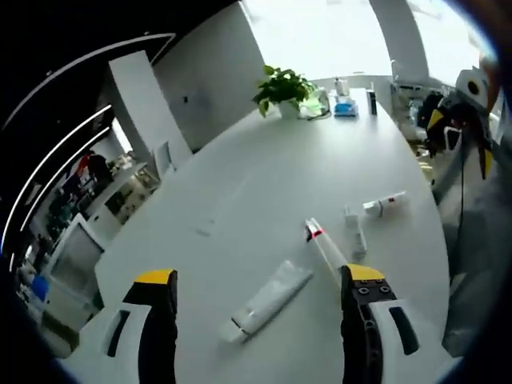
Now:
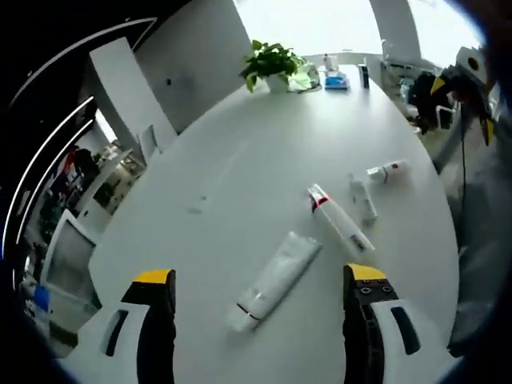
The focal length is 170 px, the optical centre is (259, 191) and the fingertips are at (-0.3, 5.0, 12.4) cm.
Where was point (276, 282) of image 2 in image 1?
[268, 304]
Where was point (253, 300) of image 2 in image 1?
[246, 317]
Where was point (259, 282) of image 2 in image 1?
[253, 302]
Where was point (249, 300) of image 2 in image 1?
[242, 317]
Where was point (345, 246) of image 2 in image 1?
[333, 277]
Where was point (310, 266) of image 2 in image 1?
[299, 293]
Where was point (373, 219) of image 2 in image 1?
[363, 252]
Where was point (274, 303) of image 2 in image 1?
[264, 321]
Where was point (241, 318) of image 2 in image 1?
[234, 331]
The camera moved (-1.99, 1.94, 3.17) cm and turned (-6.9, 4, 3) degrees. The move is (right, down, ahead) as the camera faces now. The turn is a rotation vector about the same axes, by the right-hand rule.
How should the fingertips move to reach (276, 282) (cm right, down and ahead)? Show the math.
Match in image 1: (268, 304)
Lens distortion: noticeable, but triangulation still works here
Corrected for the turn = (268, 304) rotated by (6.9, -4, -3) degrees = (261, 276)
Disparity in x = 261 − 276 = -15 px
Pixels from centre = 261 − 259 = 2 px
Depth = (focal length × move right − pixels from centre × move ahead) ÷ disparity = (170 × (-1.99) − 2 × 3.17) ÷ (-15) = (-338.3 − 6.34) ÷ (-15) = -344.64 ÷ (-15) = 23.0 cm
Right of the camera ≈ 2.6 cm
Down from the camera ≈ 13.7 cm
From the fingertips = (right, down, depth) − fingertips = (2.6, 13.7, 23.0) − (-0.3, 5.0, 12.4) = (2.9, 8.7, 10.6) cm
Would the fingertips close on that exact spot? no
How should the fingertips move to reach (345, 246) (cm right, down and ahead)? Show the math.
Match in image 1: (333, 277)
Lens distortion: noticeable, but triangulation still works here
Corrected for the turn = (333, 277) rotated by (6.9, -4, -3) degrees = (320, 247)
Disparity in x = 320 − 345 = -25 px
Pixels from centre = 320 − 259 = 61 px
Depth = (focal length × move right − pixels from centre × move ahead) ÷ disparity = (170 × (-1.99) − 61 × 3.17) ÷ (-25) = (-338.3 − 193.37) ÷ (-25) = -531.67 ÷ (-25) = 21.3 cm
Right of the camera ≈ 12.4 cm
Down from the camera ≈ 7.8 cm
From the fingertips = (right, down, depth) − fingertips = (12.4, 7.8, 21.3) − (-0.3, 5.0, 12.4) = (12.7, 2.8, 8.9) cm
Would the fingertips close on that exact spot? no
